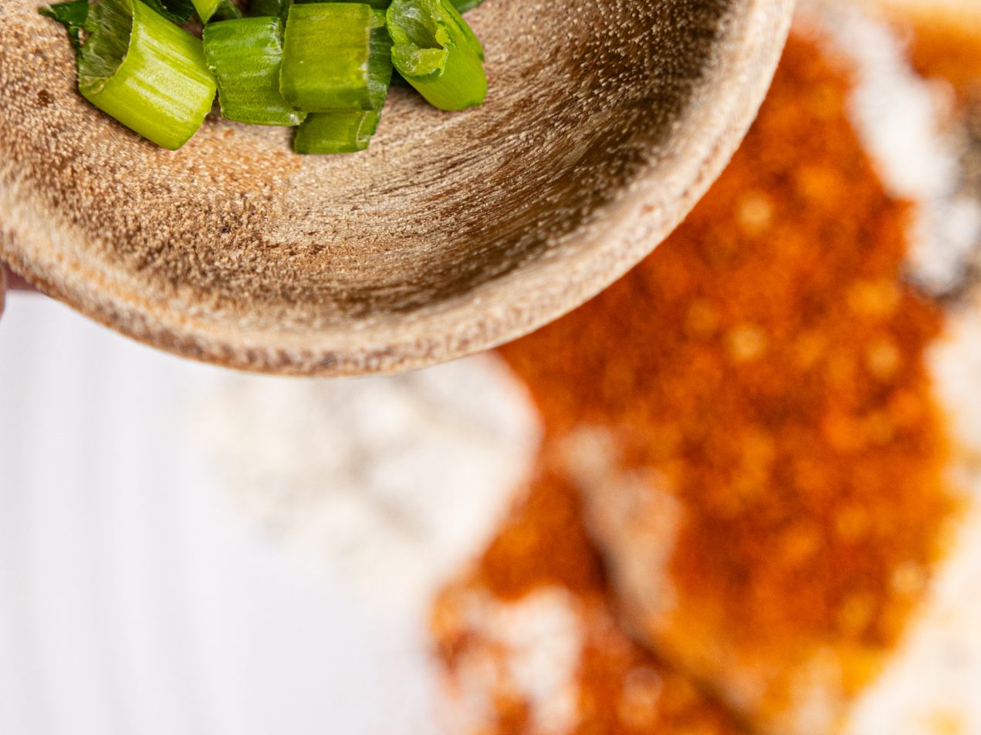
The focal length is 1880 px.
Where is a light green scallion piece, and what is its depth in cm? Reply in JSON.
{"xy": [144, 70], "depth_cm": 14.5}
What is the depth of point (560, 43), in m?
0.156
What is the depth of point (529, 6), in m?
0.158
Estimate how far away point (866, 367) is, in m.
0.208
